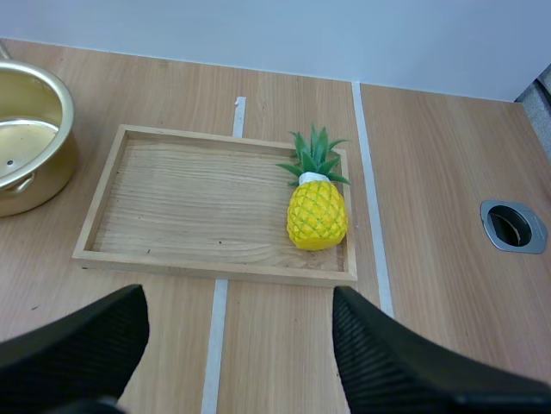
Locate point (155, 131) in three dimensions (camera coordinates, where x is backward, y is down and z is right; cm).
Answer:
(-37.1, -8.8, -13.6)

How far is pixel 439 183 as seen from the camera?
418mm

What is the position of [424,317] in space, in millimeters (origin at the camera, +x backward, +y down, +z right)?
(-331, 107, 146)

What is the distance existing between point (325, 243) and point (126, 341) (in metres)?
0.225

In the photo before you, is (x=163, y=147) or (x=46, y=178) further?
(x=163, y=147)

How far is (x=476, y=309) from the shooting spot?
0.343 metres

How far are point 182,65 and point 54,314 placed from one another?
0.346m

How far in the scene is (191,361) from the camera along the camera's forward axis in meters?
0.285

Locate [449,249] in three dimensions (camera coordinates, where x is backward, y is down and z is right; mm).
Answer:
(-373, 44, 194)

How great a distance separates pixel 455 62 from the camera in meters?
0.459

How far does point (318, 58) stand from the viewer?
0.459 m

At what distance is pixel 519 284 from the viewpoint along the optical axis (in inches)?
14.30

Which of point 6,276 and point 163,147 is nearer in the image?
point 6,276

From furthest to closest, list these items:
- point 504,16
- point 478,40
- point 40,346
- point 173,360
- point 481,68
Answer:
1. point 481,68
2. point 478,40
3. point 504,16
4. point 173,360
5. point 40,346

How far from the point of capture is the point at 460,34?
42.4cm

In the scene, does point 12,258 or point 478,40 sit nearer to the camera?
point 12,258

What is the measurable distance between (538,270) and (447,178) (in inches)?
5.62

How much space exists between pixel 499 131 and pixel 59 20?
0.615m

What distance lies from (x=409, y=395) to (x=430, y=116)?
0.487 m

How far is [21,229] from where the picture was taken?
32.2cm

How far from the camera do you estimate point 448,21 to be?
1.345 feet

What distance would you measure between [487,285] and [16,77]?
1.756ft

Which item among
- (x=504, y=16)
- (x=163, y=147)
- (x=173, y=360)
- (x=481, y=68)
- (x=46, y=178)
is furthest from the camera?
(x=481, y=68)
